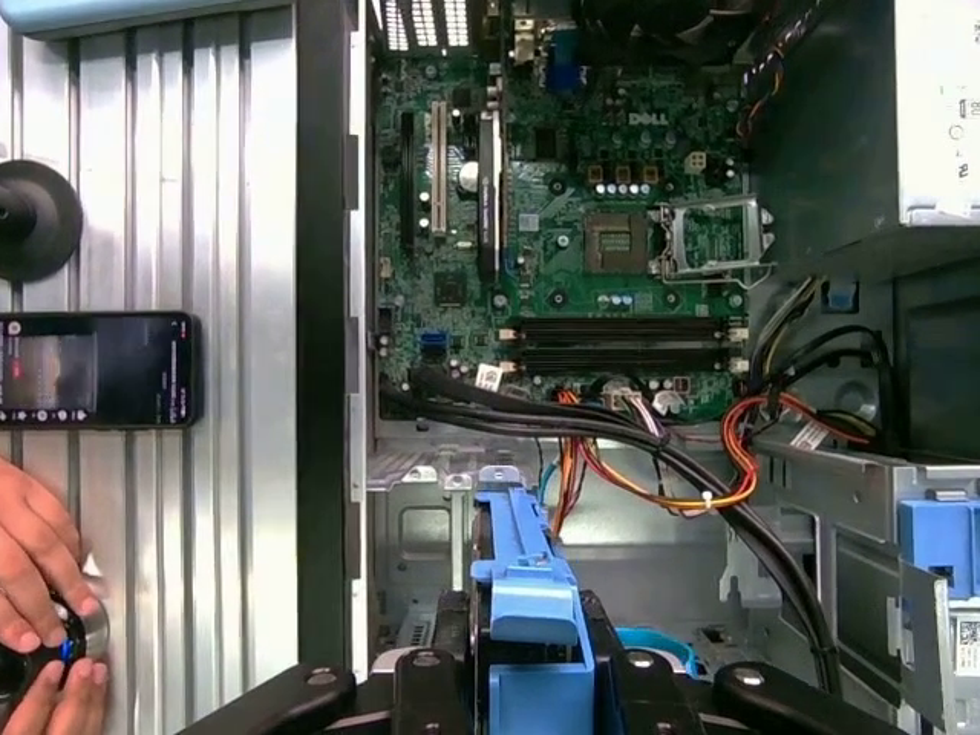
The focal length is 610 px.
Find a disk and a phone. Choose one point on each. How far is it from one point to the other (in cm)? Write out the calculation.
Disk: at (521, 590), depth ≈ 13.0 cm
Phone: at (92, 368), depth ≈ 40.3 cm
Gap across the image ≈ 27.9 cm
Depth gap = 40.3 - 13.0 = 27.3 cm
Total distance = √(gap across the image² + depth gap²) = √(27.9² + 27.3²) = 39.0 cm
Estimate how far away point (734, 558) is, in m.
0.356
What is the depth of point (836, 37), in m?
0.307
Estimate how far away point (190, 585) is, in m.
0.414
